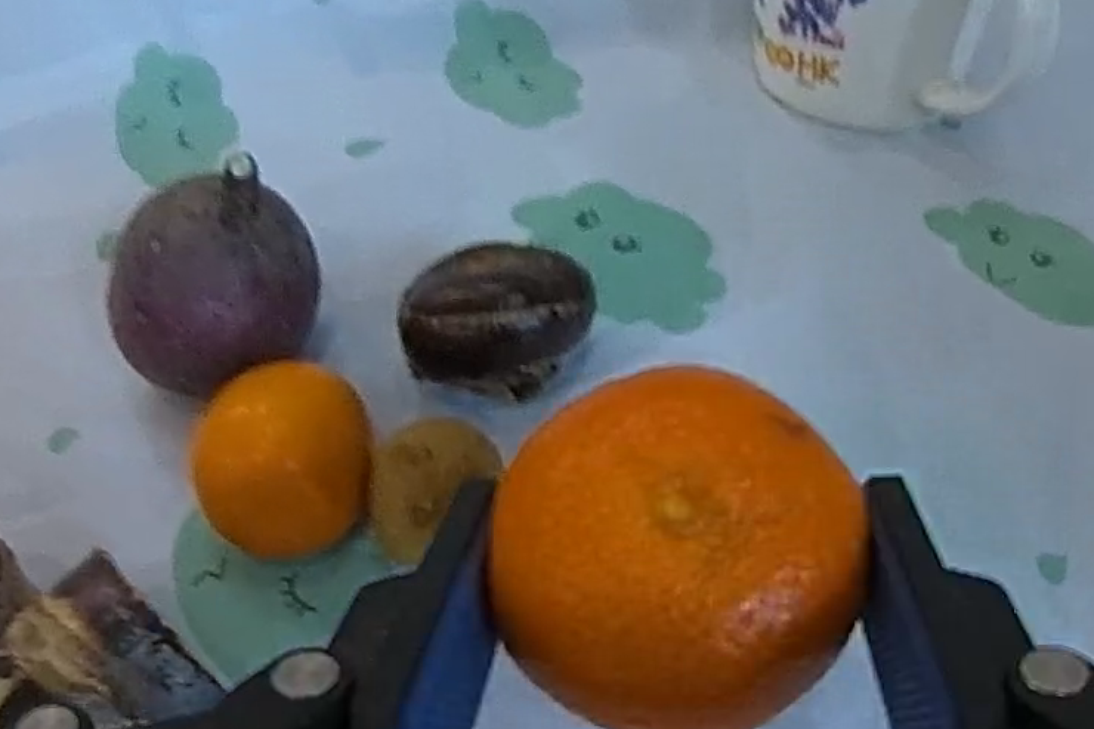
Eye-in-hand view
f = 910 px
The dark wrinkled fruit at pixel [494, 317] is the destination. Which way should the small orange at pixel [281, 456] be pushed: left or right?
Right
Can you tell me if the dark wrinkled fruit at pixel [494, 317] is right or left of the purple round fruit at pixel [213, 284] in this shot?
Right
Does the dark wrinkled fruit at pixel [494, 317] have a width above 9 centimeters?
No
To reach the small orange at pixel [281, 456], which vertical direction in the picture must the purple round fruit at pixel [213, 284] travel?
Down
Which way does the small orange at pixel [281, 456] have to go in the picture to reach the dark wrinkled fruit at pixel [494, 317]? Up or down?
Up
